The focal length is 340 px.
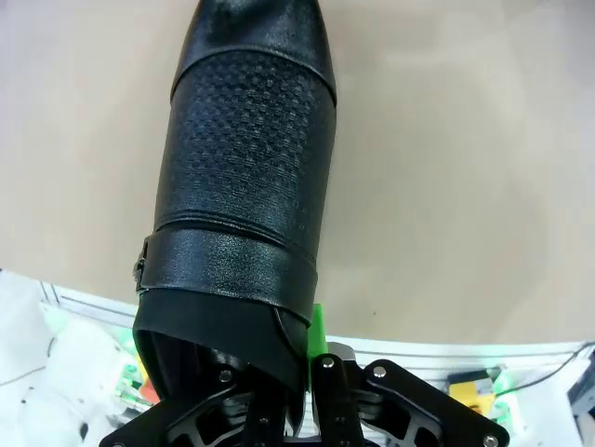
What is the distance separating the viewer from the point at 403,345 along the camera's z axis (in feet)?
1.502

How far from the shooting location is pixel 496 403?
0.478 meters

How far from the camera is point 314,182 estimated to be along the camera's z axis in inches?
4.81

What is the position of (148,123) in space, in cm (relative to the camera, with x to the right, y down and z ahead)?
(-9.4, -6.7, 19.1)

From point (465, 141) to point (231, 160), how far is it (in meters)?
0.144

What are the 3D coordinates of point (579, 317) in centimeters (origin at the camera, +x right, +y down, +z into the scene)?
(27.6, 8.5, 24.0)

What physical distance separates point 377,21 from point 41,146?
0.251 metres

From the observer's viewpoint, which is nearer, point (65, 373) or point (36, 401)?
point (36, 401)

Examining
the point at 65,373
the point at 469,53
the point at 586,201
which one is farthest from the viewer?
the point at 65,373

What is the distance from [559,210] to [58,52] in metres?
0.371

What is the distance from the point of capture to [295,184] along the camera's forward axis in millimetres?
115

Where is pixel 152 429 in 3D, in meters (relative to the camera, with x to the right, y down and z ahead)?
(-0.040, 0.054, 0.075)

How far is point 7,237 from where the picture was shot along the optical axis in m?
0.255

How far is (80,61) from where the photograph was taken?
0.171m

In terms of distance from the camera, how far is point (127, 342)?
505 millimetres

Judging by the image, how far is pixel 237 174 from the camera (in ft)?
0.352

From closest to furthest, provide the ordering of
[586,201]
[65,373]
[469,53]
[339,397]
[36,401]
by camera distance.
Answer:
[339,397] → [469,53] → [586,201] → [36,401] → [65,373]

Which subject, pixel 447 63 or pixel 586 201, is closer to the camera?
pixel 447 63

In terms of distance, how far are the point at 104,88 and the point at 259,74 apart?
0.443 ft

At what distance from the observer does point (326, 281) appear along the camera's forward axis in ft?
0.784

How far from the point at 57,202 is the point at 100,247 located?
2.13 inches

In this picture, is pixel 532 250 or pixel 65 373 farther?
pixel 65 373

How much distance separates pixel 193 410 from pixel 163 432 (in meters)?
0.012
